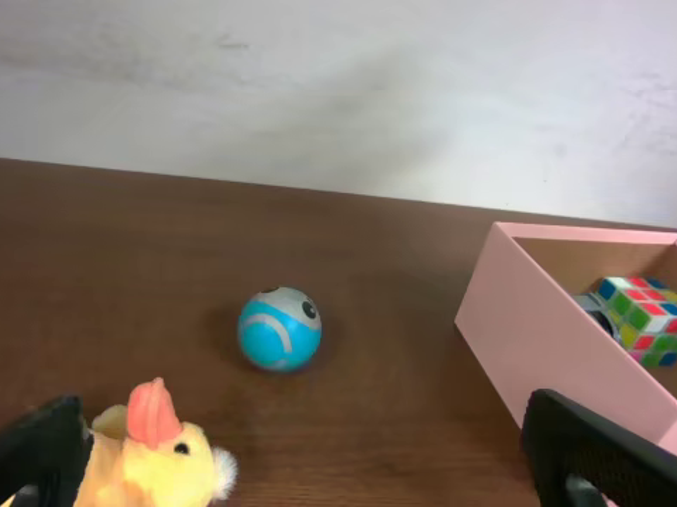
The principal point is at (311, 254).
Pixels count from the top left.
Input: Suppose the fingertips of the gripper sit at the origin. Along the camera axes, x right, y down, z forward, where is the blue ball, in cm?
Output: (-2.0, 1.5, 20.1)
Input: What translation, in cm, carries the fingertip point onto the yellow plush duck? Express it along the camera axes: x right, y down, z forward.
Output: (-6.9, 6.3, 11.1)
